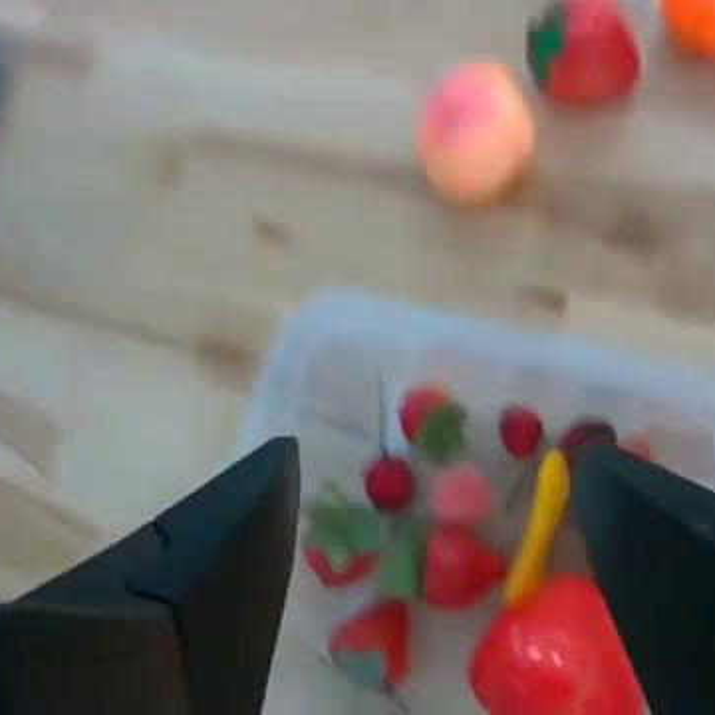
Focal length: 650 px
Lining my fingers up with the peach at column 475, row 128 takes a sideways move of 2.3 centimeters to the right.
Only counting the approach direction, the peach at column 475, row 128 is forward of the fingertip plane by 18.7 centimeters.
